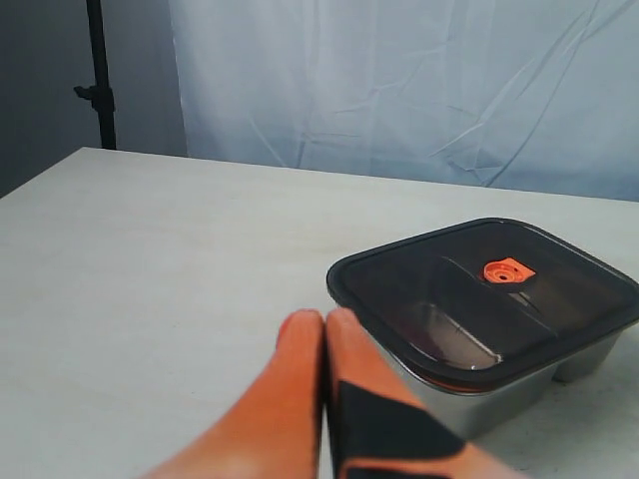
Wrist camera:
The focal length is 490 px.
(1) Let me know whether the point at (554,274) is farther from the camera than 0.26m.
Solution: yes
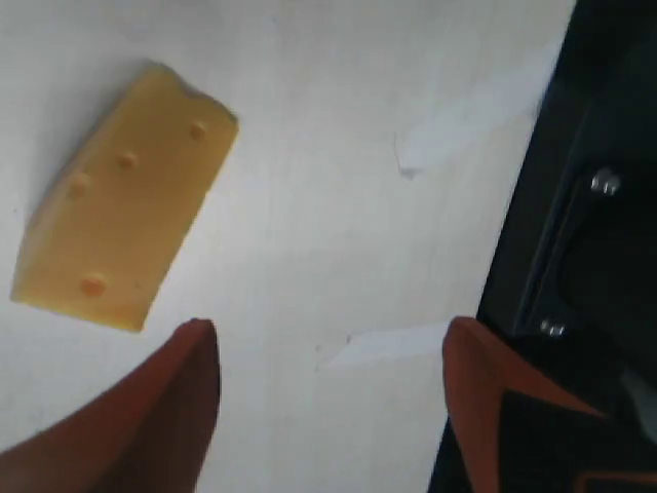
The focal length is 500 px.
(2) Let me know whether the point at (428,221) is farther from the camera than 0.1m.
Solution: yes
